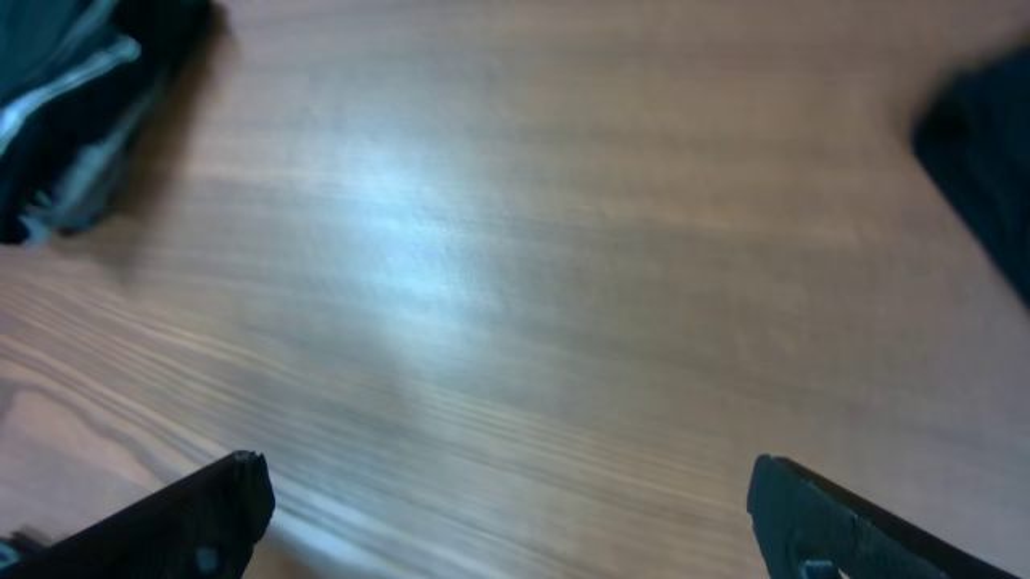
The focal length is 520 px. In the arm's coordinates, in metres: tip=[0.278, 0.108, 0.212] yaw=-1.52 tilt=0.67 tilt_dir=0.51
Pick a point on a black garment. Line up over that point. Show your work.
Black garment: pixel (971, 139)
Where the gripper would land: (637, 409)
Offset right in the image ≈ 0.167 m
Offset up in the image ≈ 0.137 m
Image right, in the arm's axes = (cos(yaw), sin(yaw)) = (cos(-1.52), sin(-1.52)) = (0.051, -0.999)
Image up, in the arm's axes = (-sin(yaw), cos(yaw)) = (0.999, 0.051)
Move = offset right × image right + offset up × image up = 0.167 × (0.051, -0.999) + 0.137 × (0.999, 0.051) = (0.145, -0.160) m
Target = tip + move = (0.278, 0.108) + (0.145, -0.160) = (0.423, -0.052) m
Distance to move = √(0.145² + (-0.160)²) = 0.216 m
Already lined up (within 0.02 m)? 0.216 ≥ 0.02, so no
